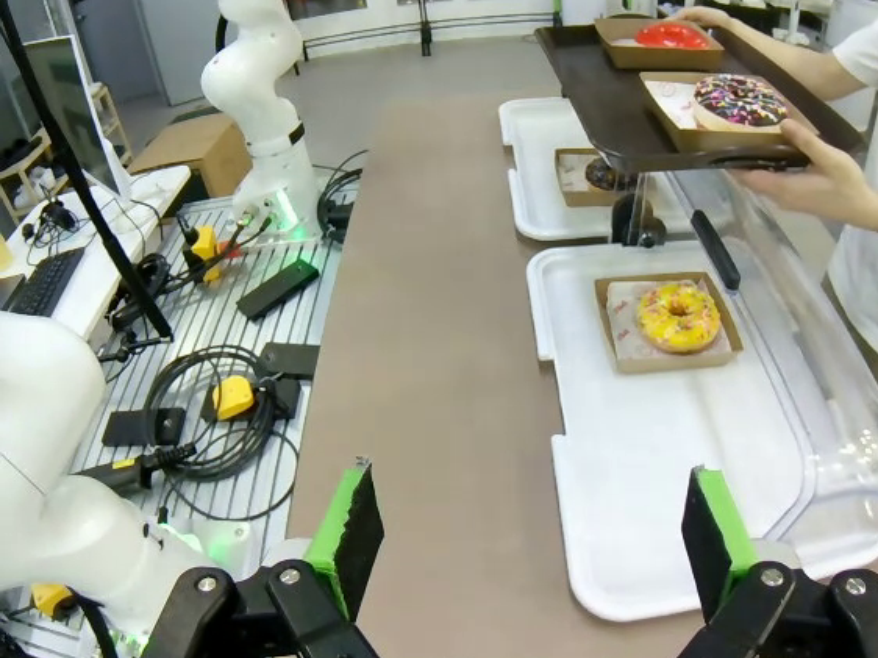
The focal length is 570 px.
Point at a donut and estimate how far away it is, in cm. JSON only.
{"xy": [678, 318], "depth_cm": 60.7}
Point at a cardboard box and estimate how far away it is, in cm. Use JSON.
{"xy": [689, 138], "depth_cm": 46.8}
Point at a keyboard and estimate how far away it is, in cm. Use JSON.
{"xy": [36, 297], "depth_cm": 87.0}
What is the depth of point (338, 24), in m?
3.882
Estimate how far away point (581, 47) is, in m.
0.679
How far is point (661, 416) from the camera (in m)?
0.550
